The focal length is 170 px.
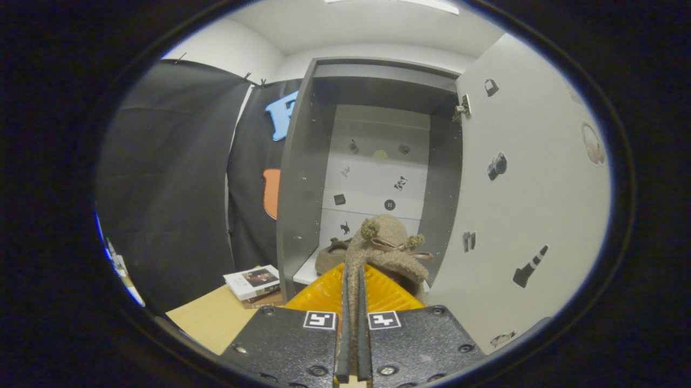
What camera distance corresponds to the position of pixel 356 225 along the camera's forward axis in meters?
0.591

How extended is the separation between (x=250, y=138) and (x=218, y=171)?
0.947 ft

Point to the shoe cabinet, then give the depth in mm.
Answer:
[302,178], 403 mm

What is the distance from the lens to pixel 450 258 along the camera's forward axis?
29.6 centimetres

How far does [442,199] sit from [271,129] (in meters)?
0.907

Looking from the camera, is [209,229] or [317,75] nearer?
[317,75]

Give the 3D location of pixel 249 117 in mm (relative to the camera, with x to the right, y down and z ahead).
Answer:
(-628, -559, 831)

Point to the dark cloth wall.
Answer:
(173, 183)

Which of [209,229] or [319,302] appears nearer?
[319,302]

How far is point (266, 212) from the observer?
835mm

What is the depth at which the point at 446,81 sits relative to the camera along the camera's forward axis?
292 millimetres

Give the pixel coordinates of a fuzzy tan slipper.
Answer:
(386,253)

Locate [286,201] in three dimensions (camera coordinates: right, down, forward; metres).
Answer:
(-0.128, 0.013, 0.335)

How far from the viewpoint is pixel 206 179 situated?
69.3 cm

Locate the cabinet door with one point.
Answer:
[534, 205]

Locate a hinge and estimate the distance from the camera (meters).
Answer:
[461,108], 0.278 meters

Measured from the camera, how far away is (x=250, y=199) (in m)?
0.840

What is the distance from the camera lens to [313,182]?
0.484 meters

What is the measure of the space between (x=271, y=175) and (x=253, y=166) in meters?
0.136

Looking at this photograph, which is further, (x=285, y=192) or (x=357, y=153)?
(x=357, y=153)

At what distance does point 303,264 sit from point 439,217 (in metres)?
0.399

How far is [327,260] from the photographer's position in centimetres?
37.3
